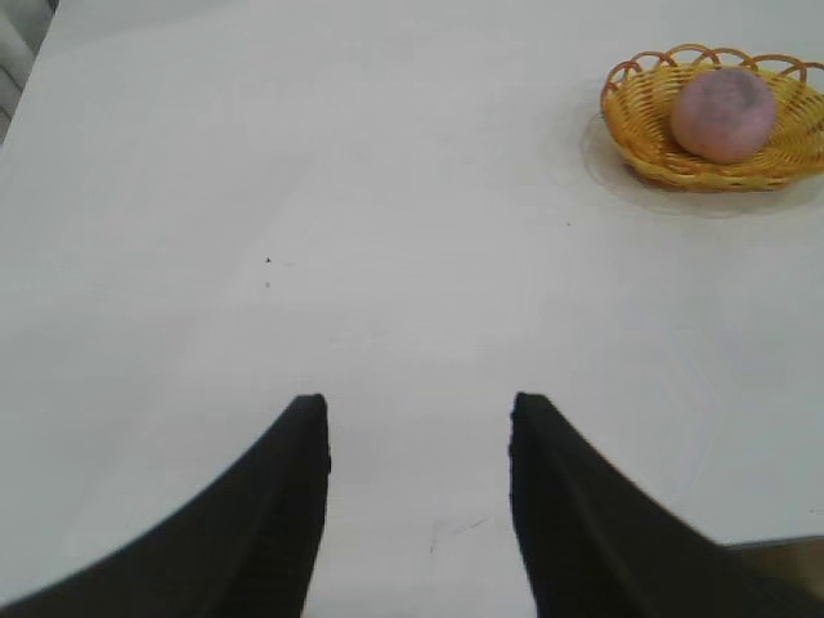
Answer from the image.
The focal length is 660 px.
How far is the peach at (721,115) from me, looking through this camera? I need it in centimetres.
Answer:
42.3 centimetres.
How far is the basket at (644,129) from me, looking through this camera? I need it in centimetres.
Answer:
46.3 centimetres.
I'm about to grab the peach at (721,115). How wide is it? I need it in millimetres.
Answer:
63 millimetres.
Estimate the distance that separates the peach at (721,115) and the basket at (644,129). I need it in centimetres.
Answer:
5.3 centimetres.
